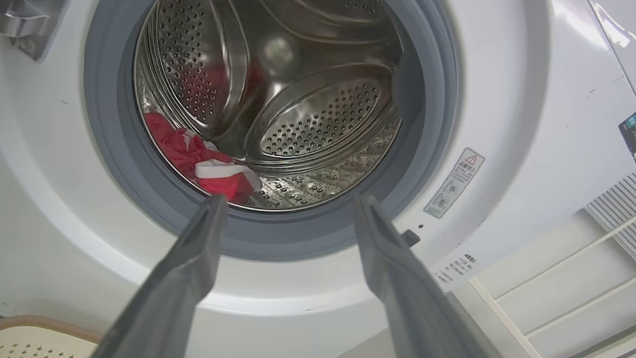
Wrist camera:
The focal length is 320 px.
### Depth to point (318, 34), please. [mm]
The camera is 615 mm from point (318, 34).

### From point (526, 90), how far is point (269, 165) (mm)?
It comes to 552 mm.

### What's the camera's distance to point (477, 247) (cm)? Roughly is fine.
Estimated at 37 cm.

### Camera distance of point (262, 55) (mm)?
Somewhere near 626 mm.

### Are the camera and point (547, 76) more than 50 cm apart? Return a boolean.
False

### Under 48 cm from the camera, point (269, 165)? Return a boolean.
False

